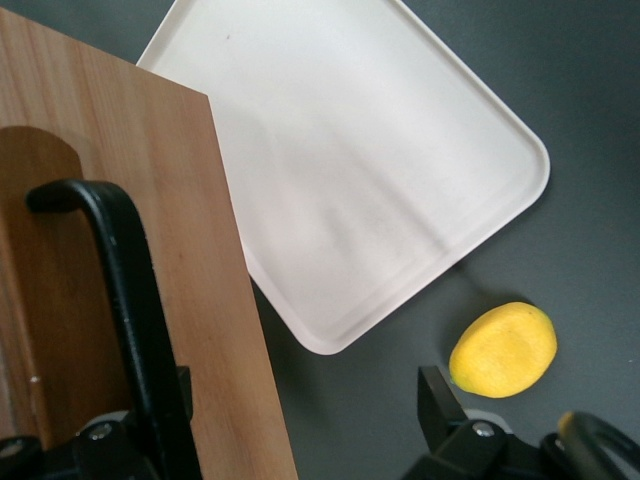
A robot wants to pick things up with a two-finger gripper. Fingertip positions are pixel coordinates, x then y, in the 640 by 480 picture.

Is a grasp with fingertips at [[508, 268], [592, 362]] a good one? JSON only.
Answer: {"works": false, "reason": "slips"}

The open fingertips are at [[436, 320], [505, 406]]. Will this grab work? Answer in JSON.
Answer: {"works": true}

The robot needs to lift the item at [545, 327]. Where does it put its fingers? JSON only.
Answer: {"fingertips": [[461, 299], [536, 392]]}

